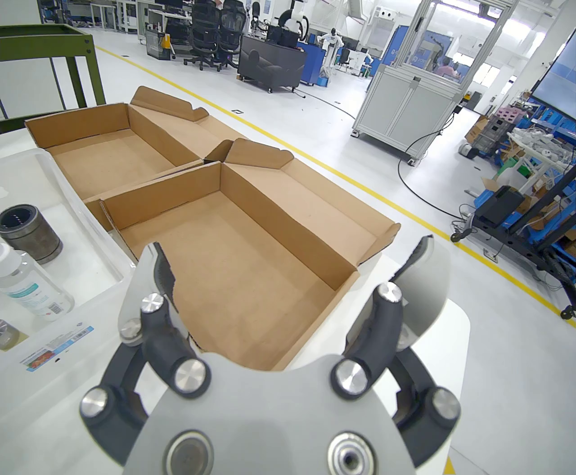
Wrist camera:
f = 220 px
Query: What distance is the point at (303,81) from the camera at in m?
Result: 3.83
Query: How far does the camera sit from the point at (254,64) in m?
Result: 2.99
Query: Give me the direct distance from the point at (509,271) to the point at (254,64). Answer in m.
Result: 3.71
